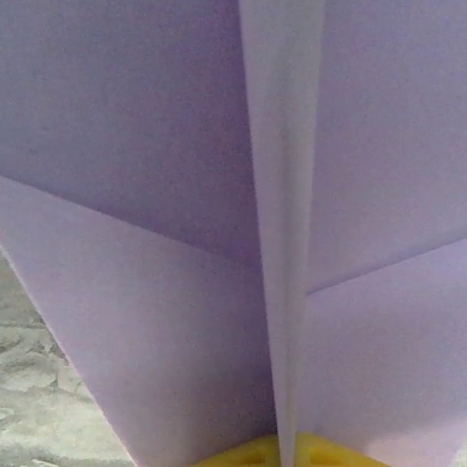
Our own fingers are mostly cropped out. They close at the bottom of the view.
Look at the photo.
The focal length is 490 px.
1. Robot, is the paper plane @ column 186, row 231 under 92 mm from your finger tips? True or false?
true
